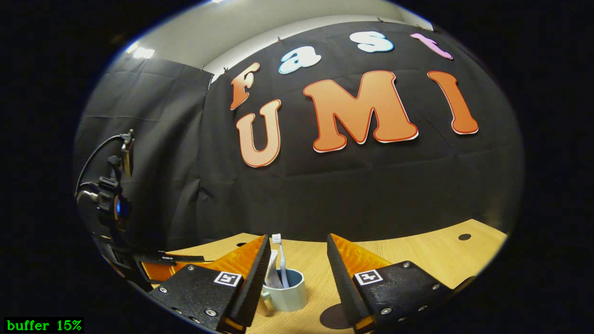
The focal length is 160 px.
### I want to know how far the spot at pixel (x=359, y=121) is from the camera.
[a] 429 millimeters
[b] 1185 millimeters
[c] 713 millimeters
a

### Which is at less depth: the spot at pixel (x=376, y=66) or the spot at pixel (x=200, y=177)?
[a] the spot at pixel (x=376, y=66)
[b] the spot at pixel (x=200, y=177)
a

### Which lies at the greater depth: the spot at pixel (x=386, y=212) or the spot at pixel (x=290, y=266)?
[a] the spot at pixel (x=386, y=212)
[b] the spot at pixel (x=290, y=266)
a

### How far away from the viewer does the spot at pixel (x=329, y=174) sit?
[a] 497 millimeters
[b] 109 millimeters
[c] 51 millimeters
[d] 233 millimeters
a

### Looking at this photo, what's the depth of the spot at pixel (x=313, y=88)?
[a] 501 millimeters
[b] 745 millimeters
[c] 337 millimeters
a

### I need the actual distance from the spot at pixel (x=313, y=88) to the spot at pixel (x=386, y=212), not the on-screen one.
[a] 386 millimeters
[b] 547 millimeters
b

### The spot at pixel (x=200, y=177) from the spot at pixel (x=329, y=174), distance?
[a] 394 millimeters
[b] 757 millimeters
b

